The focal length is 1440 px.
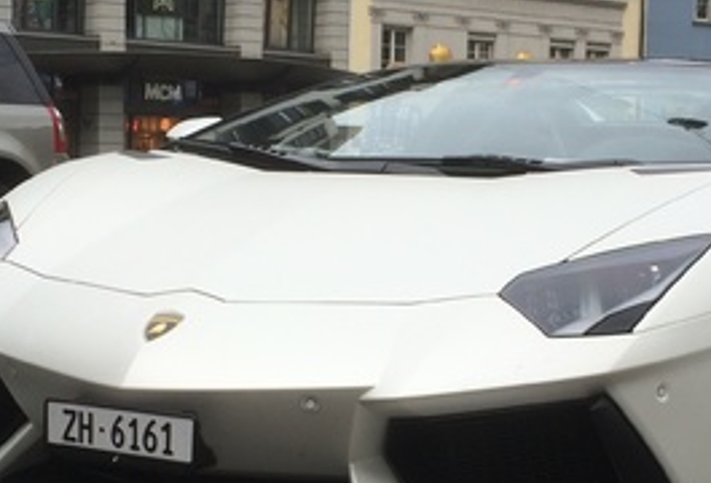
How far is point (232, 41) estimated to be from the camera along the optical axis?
30356mm

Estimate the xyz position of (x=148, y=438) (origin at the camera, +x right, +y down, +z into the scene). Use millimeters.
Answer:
(-382, 364, 2660)

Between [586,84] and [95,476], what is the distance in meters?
1.93

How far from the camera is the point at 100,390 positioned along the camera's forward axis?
2.70 meters

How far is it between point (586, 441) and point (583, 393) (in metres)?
0.11

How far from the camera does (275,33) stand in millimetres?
31395

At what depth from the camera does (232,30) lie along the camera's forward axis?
3028 centimetres

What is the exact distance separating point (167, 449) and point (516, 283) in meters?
0.72

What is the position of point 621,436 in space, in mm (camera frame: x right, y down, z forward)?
(477, 349, 2575)

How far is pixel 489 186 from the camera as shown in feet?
10.8

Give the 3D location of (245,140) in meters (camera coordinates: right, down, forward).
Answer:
(-0.31, -0.29, 4.08)

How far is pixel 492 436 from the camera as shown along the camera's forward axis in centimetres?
260

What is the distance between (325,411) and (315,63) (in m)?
29.0

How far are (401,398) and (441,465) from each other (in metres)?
0.17

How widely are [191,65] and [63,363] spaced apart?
2688 centimetres

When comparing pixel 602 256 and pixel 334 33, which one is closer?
pixel 602 256

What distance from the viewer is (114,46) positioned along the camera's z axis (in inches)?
1114

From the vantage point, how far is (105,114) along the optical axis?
2893 centimetres

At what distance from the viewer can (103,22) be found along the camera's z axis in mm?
28209
